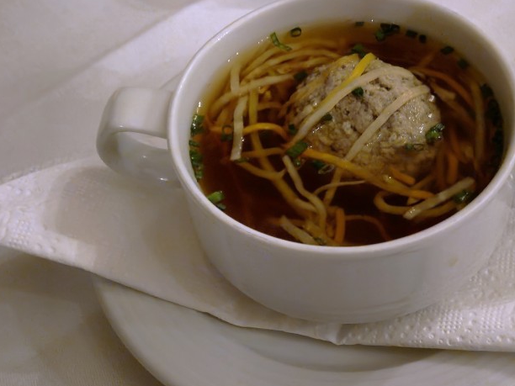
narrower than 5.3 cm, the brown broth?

No

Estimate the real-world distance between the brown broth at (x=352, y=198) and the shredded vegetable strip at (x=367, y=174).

1 cm

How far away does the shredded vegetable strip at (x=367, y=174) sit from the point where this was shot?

27 cm

